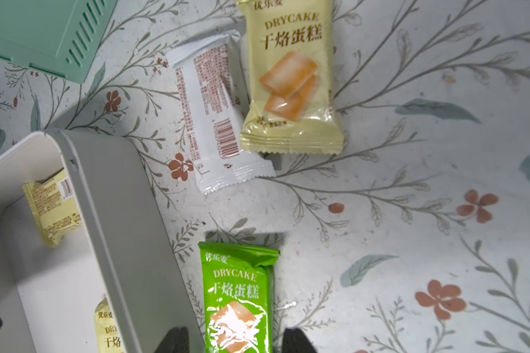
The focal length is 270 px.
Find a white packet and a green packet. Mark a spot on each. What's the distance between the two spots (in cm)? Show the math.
White packet: pixel (205, 63), depth ≈ 16.2 cm
Green packet: pixel (237, 267), depth ≈ 16.4 cm
Offset in the image plane ≈ 11.6 cm
Depth offset = 16.4 − 16.2 = 0.2 cm
Straight-line distance = √(offset in the image plane² + depth offset²) = √(11.6² + 0.2²) = 11.6 cm
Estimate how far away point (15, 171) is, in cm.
19.4
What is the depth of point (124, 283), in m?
0.151
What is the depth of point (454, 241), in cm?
13.2
